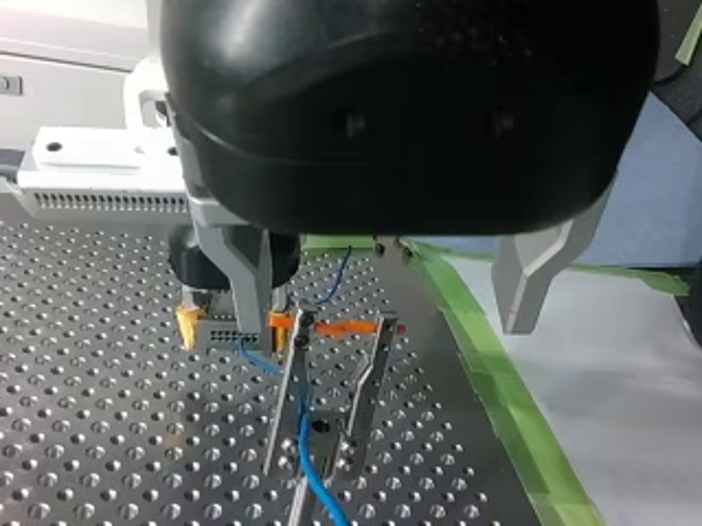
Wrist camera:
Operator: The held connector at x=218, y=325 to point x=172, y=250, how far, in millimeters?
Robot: 54
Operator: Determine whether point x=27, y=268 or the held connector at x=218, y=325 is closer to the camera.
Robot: held connector at x=218, y=325
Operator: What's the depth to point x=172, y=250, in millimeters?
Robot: 360
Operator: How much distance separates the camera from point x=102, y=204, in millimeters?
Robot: 261
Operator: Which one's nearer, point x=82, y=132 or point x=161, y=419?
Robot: point x=82, y=132
